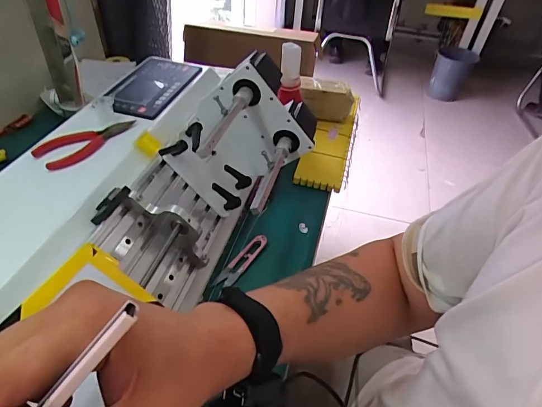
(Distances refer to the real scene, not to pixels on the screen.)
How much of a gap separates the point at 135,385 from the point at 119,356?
0.016 meters

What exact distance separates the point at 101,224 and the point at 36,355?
238 mm

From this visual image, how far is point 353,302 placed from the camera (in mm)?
348

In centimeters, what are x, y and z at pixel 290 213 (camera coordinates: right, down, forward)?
(3.0, 1.6, 59.1)

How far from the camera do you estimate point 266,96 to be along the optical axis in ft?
1.612

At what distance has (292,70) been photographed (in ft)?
2.593

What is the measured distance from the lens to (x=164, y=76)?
60.7cm

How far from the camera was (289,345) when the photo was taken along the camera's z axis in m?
0.308

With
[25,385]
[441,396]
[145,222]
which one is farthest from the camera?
[145,222]

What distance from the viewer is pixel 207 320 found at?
261 millimetres

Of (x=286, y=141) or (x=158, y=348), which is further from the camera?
(x=286, y=141)

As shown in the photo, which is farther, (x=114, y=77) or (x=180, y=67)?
(x=114, y=77)

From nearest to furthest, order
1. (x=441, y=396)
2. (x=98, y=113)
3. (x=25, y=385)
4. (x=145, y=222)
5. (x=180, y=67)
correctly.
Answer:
(x=25, y=385) → (x=441, y=396) → (x=145, y=222) → (x=98, y=113) → (x=180, y=67)

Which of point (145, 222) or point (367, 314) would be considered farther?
point (145, 222)

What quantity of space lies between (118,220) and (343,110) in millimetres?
534

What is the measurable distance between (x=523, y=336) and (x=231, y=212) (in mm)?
362

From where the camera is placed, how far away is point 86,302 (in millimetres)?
201

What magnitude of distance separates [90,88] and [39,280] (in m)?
0.571

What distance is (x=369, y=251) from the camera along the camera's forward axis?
41.4 cm

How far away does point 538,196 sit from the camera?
10.08 inches

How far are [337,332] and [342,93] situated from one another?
0.569m

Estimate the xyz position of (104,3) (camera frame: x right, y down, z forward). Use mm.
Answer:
(-387, -465, 893)

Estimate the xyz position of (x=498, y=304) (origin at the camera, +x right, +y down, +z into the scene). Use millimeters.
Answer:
(144, 64, 243)
